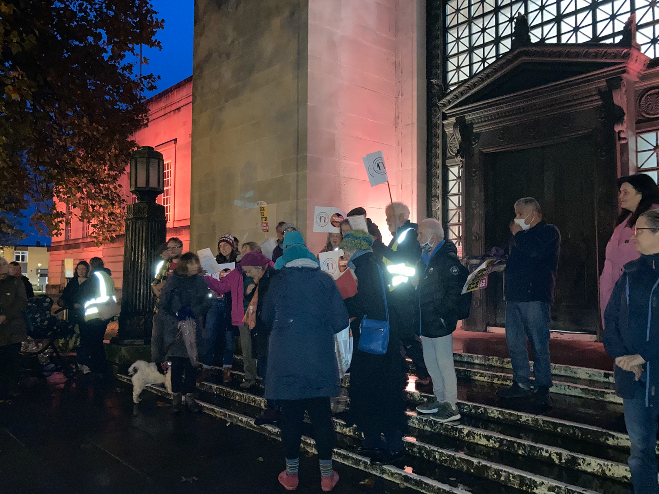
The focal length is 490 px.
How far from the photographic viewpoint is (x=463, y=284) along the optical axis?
15.1ft

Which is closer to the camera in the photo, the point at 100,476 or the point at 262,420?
the point at 100,476

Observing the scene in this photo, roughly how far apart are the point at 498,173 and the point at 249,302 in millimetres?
5622

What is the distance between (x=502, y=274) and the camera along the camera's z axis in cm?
908

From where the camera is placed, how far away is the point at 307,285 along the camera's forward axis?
3.94 m

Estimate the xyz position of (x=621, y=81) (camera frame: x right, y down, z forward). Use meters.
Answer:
(4.47, -2.53, 7.44)

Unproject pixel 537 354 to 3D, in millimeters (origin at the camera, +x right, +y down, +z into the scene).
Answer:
(2106, 1089, 4919)

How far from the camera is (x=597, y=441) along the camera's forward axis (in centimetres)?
412

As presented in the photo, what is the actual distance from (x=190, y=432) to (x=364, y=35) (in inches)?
328

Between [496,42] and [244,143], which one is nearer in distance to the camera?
[496,42]

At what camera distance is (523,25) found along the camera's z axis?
342 inches

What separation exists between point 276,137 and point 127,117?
4638 mm

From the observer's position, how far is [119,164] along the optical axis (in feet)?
43.6

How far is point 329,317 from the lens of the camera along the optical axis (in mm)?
3990

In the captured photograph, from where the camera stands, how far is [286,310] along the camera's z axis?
3933mm

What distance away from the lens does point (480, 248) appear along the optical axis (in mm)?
9210

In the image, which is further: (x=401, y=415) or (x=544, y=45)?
(x=544, y=45)

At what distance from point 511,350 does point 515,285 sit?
26.7 inches

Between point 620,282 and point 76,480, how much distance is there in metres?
4.52

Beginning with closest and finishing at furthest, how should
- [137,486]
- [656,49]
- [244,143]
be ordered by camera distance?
[137,486], [656,49], [244,143]

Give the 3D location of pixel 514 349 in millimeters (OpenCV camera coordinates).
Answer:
(1931, 1071, 5076)

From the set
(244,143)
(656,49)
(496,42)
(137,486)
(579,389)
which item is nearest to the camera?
(137,486)

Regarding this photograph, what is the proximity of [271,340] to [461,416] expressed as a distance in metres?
2.16
